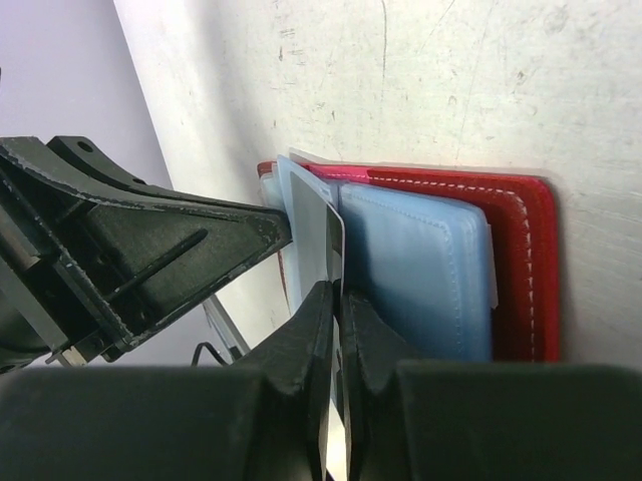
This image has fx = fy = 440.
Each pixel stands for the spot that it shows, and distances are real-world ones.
The estimated distance from the point at (245, 274) to the point at (155, 47) is 0.209 metres.
Compared with the point at (424, 335), the point at (321, 79) is farther from the lens by 0.031 metres.
In the depth comparison of the point at (86, 87) and the point at (370, 291), the closer one is the point at (370, 291).
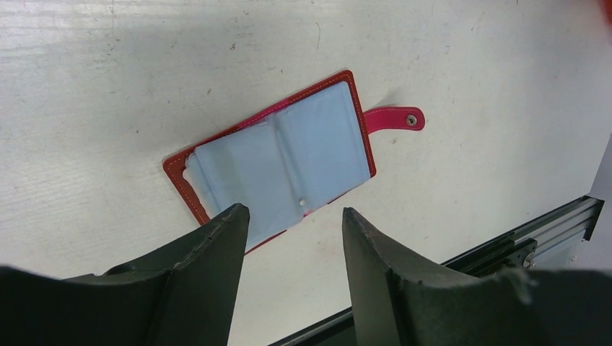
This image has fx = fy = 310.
The estimated distance from the point at (213, 72) to the point at (440, 188) is 0.282 metres.
Compared with the point at (110, 220), the point at (596, 52) is farther from the lens by 0.202 metres.
In the depth comparison of the point at (440, 188) and the point at (213, 72), the closer one is the point at (213, 72).
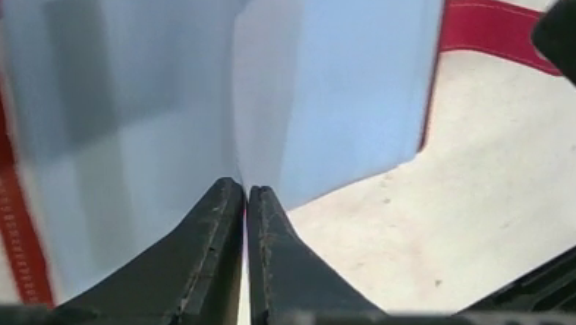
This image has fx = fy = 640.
The estimated distance from the point at (521, 215) to the point at (485, 195) is 0.050 metres.
Compared with the point at (81, 277), the point at (485, 195) is farther from the lens by 0.137 metres.
In the depth comparison of the point at (147, 50) and the point at (348, 92), the closer one is the point at (147, 50).
